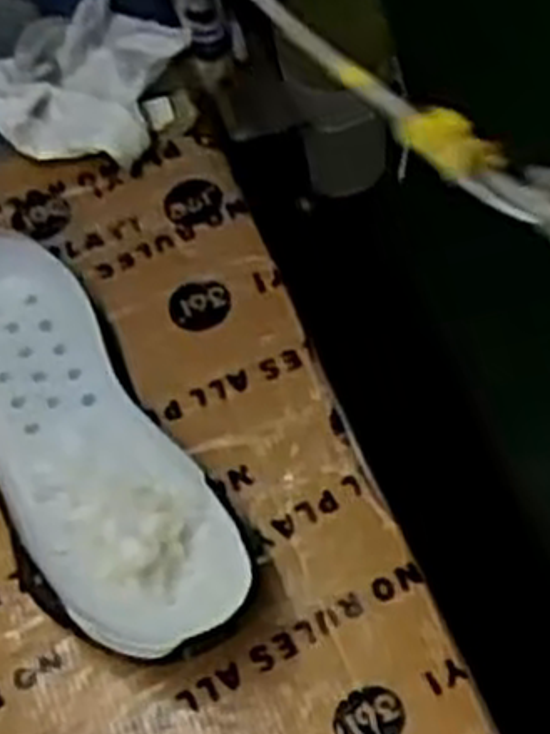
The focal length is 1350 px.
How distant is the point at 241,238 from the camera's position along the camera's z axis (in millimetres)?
758

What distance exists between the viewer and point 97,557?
25.47 inches

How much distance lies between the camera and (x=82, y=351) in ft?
2.30

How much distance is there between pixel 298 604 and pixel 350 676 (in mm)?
45

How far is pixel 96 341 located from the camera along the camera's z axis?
0.70 metres

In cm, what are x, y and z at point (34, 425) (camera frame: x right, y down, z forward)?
(-11.9, 3.0, 68.7)

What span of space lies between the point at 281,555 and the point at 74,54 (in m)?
0.32

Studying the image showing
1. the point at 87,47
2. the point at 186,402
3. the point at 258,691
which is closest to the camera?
the point at 258,691

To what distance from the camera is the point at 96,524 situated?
0.66 m

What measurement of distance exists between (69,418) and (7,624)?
0.348 feet

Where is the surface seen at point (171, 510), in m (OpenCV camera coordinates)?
(-0.049, 0.068, 0.639)

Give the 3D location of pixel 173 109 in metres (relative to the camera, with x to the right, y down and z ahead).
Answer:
(-0.056, -0.143, 0.793)

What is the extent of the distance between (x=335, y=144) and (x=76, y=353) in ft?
0.91

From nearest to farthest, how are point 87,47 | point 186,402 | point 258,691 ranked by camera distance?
1. point 258,691
2. point 186,402
3. point 87,47

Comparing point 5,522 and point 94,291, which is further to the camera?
point 94,291

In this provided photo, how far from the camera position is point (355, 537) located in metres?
0.66

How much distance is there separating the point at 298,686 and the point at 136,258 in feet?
0.86

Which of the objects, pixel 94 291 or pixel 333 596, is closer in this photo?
pixel 333 596

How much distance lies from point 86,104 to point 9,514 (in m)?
0.23

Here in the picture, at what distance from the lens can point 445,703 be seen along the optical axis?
611 mm

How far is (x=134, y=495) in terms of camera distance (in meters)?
0.66

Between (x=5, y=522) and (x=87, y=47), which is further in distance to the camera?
(x=87, y=47)

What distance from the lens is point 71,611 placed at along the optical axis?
0.62 meters
